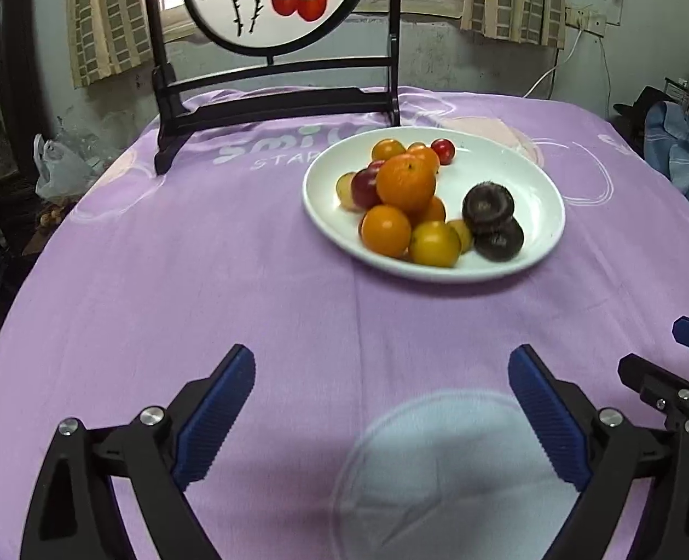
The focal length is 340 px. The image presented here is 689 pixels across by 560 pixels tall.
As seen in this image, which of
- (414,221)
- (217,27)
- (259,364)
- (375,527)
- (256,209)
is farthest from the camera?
(217,27)

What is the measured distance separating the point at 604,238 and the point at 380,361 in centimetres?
25.7

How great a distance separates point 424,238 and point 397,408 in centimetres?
11.7

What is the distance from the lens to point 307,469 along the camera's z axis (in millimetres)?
172

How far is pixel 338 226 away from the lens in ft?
0.96

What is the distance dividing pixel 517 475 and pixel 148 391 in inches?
9.72

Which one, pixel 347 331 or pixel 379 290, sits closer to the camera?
pixel 347 331

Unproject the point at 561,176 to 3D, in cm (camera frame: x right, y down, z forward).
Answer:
(26.4, -12.3, 33.4)

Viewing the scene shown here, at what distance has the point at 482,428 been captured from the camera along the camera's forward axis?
0.584ft

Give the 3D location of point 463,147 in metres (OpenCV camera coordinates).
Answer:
(0.143, -0.161, 0.369)

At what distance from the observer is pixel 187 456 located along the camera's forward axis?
0.07m

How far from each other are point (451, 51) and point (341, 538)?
1.16m

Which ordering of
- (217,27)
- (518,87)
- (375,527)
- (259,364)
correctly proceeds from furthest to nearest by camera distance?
(518,87) > (217,27) > (259,364) > (375,527)

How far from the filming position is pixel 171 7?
30.24 inches

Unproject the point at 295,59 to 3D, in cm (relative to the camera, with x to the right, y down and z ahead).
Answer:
(-17.2, -67.9, 88.2)

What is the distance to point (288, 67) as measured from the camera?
38.3cm

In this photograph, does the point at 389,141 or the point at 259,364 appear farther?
the point at 389,141

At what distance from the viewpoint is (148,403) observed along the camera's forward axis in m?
0.20

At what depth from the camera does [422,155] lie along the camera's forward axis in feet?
1.06

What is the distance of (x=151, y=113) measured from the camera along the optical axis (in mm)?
962

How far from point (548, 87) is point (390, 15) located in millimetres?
900

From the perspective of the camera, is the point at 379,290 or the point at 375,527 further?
the point at 379,290

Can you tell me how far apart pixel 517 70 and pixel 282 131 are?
915mm
